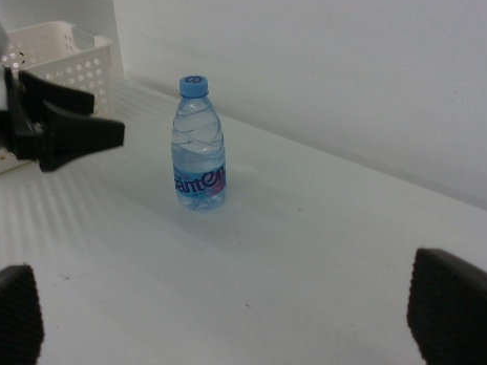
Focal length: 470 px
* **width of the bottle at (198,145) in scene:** 6.3 centimetres
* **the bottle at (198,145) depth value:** 54.3 centimetres
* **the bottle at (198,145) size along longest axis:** 16.2 centimetres
